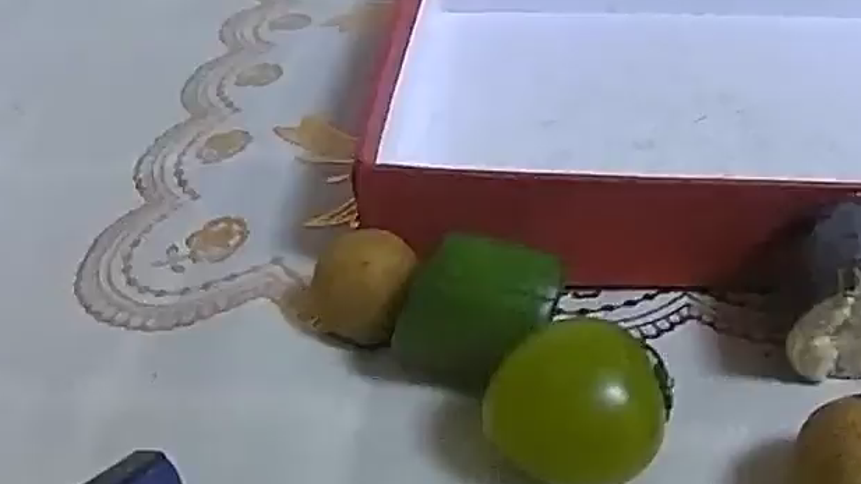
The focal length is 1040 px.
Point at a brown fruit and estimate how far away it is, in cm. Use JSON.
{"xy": [359, 286], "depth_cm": 23.1}
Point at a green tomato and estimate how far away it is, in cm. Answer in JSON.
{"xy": [575, 399], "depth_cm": 19.1}
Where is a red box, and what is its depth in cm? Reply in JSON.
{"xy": [630, 103], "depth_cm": 34.3}
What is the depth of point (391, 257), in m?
0.235
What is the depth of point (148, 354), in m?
0.234
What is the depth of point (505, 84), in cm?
35.5
